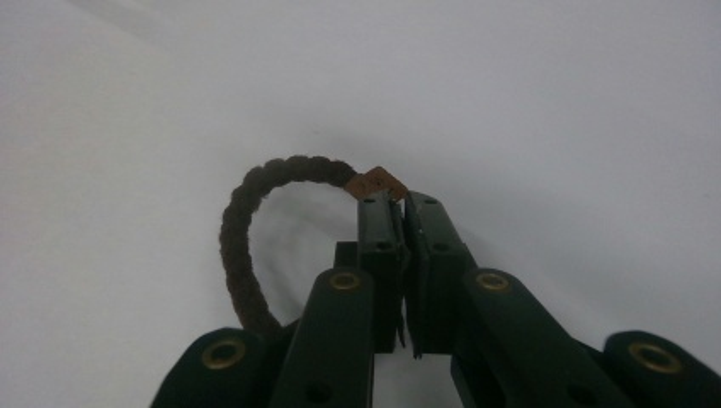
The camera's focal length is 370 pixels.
1. For this photo, is the point at <408, 147> or the point at <181, 29> closer to the camera?
point at <408, 147>
2. For this photo, is the point at <269, 111> or the point at <284, 311> closer to the camera?
point at <284, 311>
3. For this photo, is the point at <584, 296> or the point at <437, 230> closer to the camera?
point at <437, 230>
4. Next, the distance between the point at <269, 111> and the point at <181, 29>. Answer in millimeters. Leave out the unit.
70
5. Q: distance between the point at <584, 296> and the point at <551, 84> in millimeters? Leave out the unit.
92
